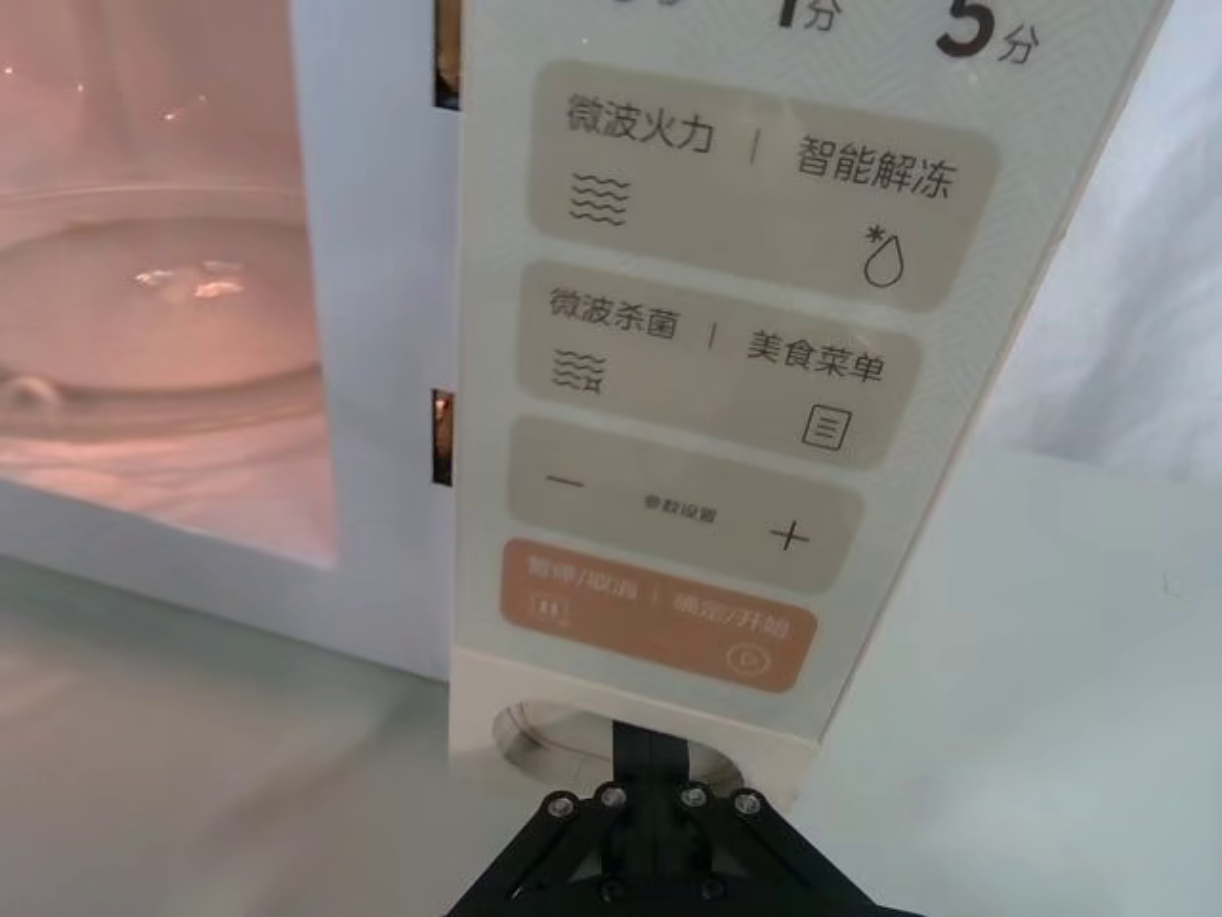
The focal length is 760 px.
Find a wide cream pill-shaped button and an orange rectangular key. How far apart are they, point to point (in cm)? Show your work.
Wide cream pill-shaped button: pixel (545, 734), depth ≈ 17.0 cm
Orange rectangular key: pixel (659, 612), depth ≈ 14.0 cm
Offset in the image plane ≈ 4.1 cm
Depth offset = 17.0 − 14.0 = 3.0 cm
Total distance = √(offset in the image plane² + depth offset²) = √(4.1² + 3.0²) = 5.1 cm
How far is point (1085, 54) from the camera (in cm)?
8.3
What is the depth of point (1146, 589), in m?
0.316
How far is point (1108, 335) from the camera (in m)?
0.430
